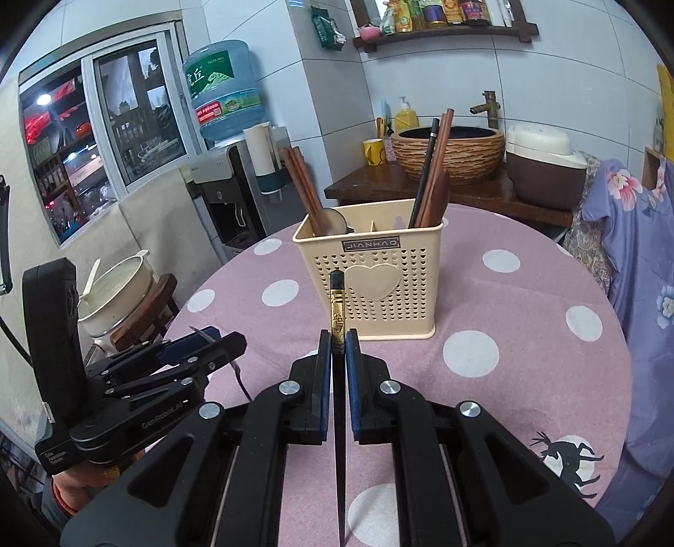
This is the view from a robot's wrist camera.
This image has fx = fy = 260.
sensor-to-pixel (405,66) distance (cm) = 80.8
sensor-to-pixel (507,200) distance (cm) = 54.3
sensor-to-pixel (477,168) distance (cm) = 61.3
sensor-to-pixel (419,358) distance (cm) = 28.0
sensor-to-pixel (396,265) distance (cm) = 24.3
